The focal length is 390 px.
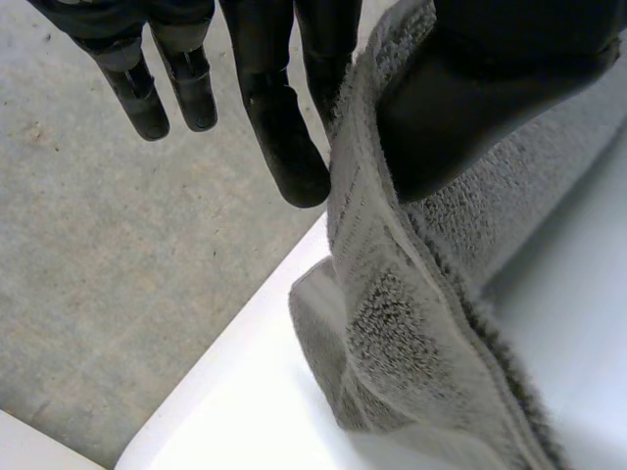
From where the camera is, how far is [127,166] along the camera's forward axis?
1.968 ft

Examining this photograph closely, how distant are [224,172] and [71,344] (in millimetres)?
357

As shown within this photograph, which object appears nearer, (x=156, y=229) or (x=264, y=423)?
(x=264, y=423)

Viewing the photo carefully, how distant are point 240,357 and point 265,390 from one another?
0.375 feet

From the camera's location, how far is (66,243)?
0.57 m

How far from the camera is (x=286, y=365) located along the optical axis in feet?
1.43

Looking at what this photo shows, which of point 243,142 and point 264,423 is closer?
point 264,423

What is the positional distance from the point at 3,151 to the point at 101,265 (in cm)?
20.6

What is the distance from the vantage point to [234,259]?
2.193 feet

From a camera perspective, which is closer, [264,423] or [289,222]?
[264,423]

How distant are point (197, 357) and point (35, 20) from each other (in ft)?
1.85

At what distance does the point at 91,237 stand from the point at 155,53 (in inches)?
12.10

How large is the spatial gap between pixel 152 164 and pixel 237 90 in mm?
193

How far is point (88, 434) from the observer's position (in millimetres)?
591

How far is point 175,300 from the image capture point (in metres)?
0.63

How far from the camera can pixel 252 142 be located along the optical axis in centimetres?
67.4

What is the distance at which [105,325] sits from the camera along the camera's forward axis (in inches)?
23.46

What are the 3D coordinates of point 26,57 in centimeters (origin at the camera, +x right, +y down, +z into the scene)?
(-41.0, -25.9, 54.5)

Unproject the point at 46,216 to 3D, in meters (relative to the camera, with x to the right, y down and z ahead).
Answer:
(-0.395, -0.032, 0.562)

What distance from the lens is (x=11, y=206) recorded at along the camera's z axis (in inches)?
21.46

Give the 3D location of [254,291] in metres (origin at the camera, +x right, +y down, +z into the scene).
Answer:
(-0.106, 0.094, 0.682)
